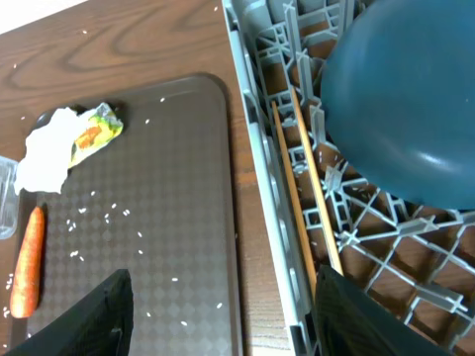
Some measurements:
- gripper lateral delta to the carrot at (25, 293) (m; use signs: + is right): -0.24
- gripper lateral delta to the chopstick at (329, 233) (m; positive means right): 0.10
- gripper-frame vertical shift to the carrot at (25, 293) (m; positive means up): -0.22
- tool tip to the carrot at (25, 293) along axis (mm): 221
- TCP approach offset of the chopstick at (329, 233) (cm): 18
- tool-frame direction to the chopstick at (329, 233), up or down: down
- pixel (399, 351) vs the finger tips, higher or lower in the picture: lower
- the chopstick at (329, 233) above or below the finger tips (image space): above
